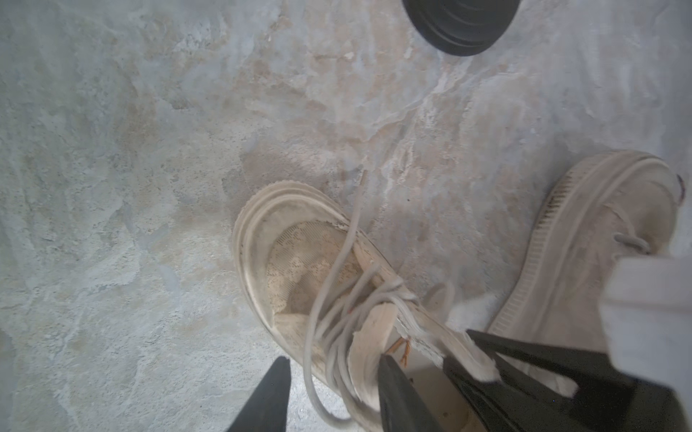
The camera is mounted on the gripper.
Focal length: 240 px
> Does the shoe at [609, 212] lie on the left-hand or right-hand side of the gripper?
Right
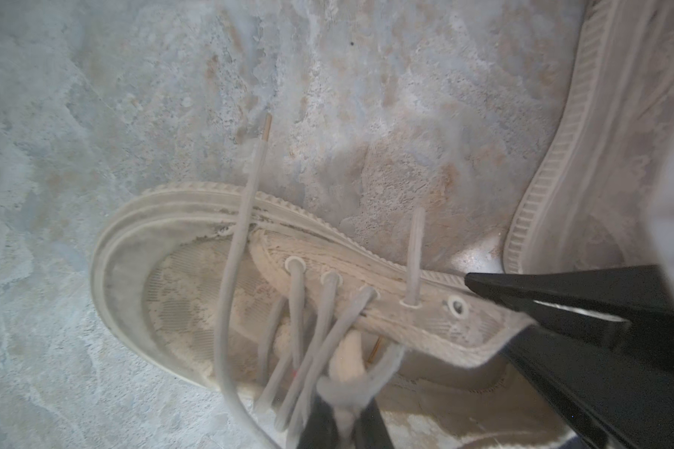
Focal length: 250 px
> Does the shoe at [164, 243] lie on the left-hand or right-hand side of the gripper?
Left
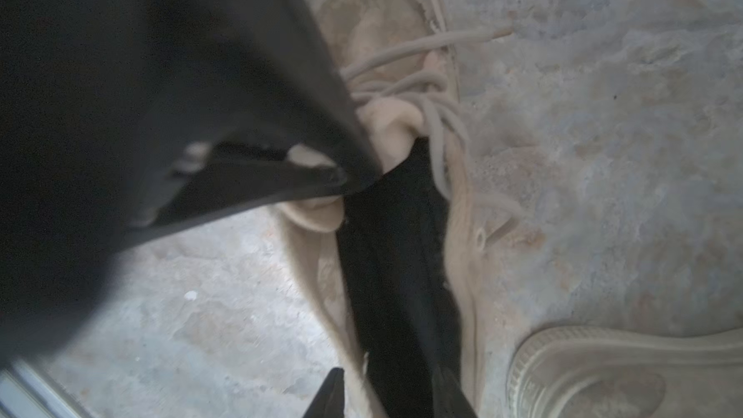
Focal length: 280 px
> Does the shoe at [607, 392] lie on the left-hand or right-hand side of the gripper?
Right
